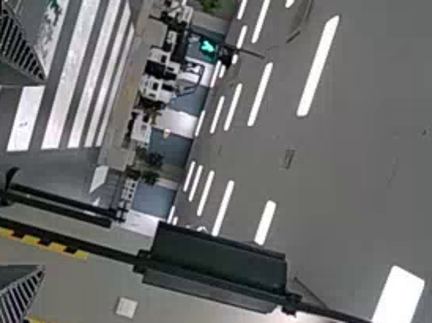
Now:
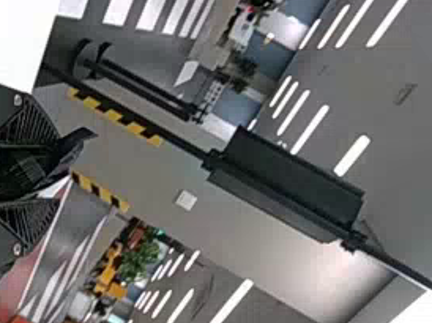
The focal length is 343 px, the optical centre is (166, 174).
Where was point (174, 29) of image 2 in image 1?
[78, 141]
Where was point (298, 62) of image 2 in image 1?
[197, 147]
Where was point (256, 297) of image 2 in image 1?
out of view
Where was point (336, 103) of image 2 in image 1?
[239, 177]
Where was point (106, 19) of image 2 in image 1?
[10, 147]
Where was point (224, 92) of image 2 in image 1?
[139, 186]
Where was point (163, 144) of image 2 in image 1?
[88, 257]
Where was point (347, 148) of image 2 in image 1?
[260, 216]
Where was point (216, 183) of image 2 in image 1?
[152, 283]
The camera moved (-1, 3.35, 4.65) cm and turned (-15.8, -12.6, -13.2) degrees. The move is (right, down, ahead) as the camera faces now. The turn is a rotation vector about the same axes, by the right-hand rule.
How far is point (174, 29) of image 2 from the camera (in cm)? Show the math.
In image 1: (78, 141)
Lens distortion: small
Without the rotation = (78, 141) rotated by (15.8, 12.6, 13.2) degrees = (173, 31)
Parallax in y = 31 - 29 = 2 px, too small to triangulate
Depth ~ 405.5 cm
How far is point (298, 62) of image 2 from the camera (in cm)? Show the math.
In image 1: (197, 147)
Lens distortion: small
Without the rotation = (197, 147) rotated by (15.8, 12.6, 13.2) degrees = (298, 62)
Parallax in x = 298 - 298 = 0 px, too small to triangulate
Depth ~ 880.7 cm
